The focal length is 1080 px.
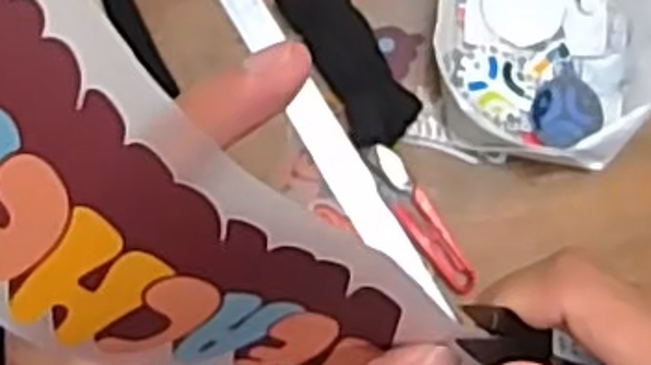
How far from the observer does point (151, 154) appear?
20.5 cm

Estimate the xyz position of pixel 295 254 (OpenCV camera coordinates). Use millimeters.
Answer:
(-6, 15, 219)

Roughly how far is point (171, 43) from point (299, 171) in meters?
0.123

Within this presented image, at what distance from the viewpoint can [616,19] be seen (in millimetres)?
766

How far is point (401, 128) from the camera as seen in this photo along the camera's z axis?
758 millimetres

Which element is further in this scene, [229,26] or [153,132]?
[229,26]

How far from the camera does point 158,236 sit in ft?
0.696

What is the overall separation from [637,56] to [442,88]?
14.1cm

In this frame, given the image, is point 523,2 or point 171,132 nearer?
point 171,132

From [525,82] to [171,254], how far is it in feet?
1.871

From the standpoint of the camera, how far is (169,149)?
0.670ft

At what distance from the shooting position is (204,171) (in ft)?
0.674

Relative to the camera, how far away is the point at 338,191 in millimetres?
762

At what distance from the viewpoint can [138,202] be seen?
0.209 meters

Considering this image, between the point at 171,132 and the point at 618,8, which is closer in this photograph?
the point at 171,132

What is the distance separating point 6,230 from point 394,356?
0.297 feet

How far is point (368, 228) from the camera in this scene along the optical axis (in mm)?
759

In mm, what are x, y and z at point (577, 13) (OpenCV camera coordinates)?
(182, -122, 767)

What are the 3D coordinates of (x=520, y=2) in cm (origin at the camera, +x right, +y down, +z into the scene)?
(14.0, -12.9, 76.6)
